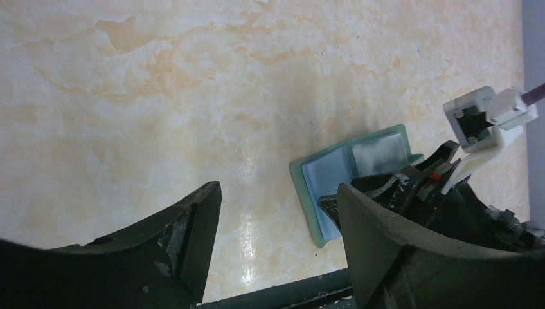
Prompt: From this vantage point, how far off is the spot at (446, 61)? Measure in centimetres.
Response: About 47cm from the camera.

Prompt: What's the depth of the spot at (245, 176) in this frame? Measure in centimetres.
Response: It's 28cm away.

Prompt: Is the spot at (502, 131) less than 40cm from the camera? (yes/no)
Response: yes

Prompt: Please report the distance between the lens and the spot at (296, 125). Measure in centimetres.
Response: Roughly 32cm.

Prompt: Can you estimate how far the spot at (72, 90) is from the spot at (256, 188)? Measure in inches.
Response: The distance is about 7in.

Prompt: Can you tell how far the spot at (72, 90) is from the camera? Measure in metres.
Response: About 0.21m.

